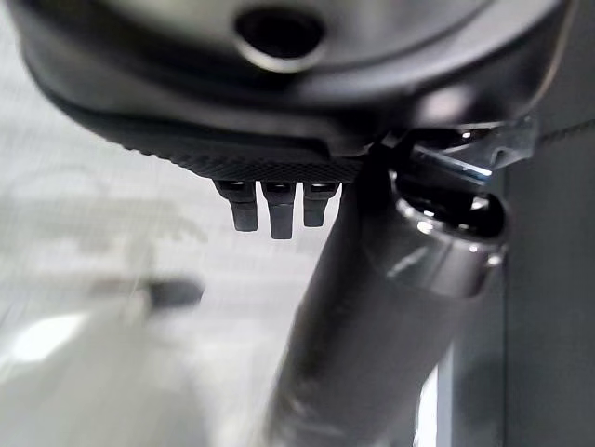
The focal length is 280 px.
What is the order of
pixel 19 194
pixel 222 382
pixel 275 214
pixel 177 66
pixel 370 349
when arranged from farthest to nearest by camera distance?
1. pixel 222 382
2. pixel 19 194
3. pixel 275 214
4. pixel 370 349
5. pixel 177 66

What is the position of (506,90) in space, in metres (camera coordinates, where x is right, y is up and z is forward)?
(0.031, 0.023, 0.045)

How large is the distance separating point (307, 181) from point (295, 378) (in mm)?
59

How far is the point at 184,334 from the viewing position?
1.867ft

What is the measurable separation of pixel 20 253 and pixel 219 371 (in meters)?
0.406

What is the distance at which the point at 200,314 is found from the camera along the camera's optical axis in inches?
23.06

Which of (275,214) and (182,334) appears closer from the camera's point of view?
(275,214)

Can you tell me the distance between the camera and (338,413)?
0.076 meters

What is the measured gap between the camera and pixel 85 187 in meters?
0.509

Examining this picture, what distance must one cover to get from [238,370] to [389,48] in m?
0.679

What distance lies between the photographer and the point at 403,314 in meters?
0.062

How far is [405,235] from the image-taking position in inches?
2.18

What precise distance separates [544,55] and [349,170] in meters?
0.043

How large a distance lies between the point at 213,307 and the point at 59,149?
15.60 inches

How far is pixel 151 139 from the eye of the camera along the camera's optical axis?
0.058m

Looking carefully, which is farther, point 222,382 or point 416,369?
point 222,382

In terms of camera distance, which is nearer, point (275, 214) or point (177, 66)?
point (177, 66)

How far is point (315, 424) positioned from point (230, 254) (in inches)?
22.41

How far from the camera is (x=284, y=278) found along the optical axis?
0.678 metres

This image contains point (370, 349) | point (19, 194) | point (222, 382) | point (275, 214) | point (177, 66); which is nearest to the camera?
point (177, 66)

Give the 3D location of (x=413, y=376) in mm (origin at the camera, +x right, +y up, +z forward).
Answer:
(26, -36, 71)

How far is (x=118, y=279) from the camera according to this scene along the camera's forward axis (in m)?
0.523

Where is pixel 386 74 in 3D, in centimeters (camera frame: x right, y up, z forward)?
(1.2, 2.5, 4.4)
